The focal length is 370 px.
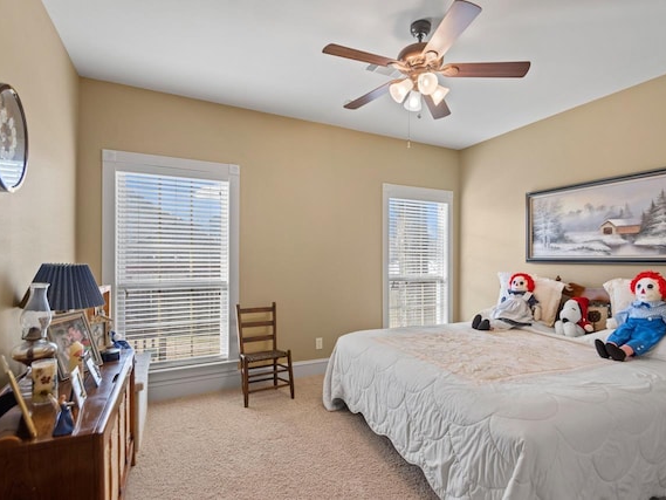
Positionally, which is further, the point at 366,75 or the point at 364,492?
the point at 366,75

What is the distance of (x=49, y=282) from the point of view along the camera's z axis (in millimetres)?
1794

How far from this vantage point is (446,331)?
10.6 feet

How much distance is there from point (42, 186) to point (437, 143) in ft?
13.1

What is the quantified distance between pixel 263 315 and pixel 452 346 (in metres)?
1.91

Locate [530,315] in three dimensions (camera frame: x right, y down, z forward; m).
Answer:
(1.87, 0.62, 3.39)

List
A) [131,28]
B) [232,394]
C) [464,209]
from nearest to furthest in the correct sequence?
[131,28] → [232,394] → [464,209]

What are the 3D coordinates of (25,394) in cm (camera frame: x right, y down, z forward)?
(-119, 56, 148)

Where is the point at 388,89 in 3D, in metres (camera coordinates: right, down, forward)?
(0.38, -1.11, 2.54)

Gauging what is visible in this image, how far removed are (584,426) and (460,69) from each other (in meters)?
1.92

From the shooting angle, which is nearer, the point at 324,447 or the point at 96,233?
the point at 324,447

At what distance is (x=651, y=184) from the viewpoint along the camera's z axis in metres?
2.89

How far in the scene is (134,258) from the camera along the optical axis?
3315mm

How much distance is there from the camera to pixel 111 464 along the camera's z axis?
1.55 metres

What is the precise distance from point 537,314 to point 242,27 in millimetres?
3383

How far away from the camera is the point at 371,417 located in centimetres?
252

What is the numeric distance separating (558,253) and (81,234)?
438 centimetres

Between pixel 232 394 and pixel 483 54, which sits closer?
pixel 483 54

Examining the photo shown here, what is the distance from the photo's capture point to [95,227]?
10.4 feet

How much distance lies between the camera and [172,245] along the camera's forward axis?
135 inches

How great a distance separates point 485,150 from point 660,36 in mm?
2211

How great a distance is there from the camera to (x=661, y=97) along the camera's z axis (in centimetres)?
282

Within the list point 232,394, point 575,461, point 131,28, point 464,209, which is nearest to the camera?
point 575,461
